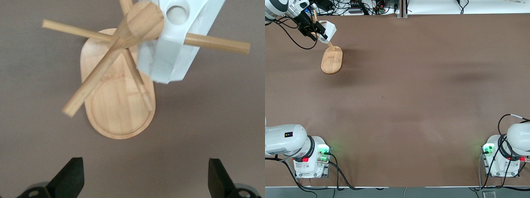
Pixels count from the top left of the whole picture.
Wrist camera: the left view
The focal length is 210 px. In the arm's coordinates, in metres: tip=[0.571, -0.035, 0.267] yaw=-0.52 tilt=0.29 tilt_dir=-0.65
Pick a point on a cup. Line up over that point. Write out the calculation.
Cup: at (174, 17)
Where the gripper would land: (115, 106)
Gap right in the picture ≈ 0.027 m
Gap up in the picture ≈ 0.117 m
Picture right, in the arm's axes = (cos(yaw), sin(yaw)) = (cos(-0.52), sin(-0.52)) = (0.868, -0.497)
Picture up, in the arm's axes = (-sin(yaw), cos(yaw)) = (0.497, 0.868)
Move = gap right × picture right + gap up × picture up = 0.027 × (0.868, -0.497) + 0.117 × (0.497, 0.868) = (0.082, 0.088) m
New position = tip + move = (0.571, -0.035) + (0.082, 0.088) = (0.653, 0.053) m
Length of the move = √(0.082² + 0.088²) = 0.120 m
Lined up already (within 0.02 m)? 0.120 ≥ 0.02, so no
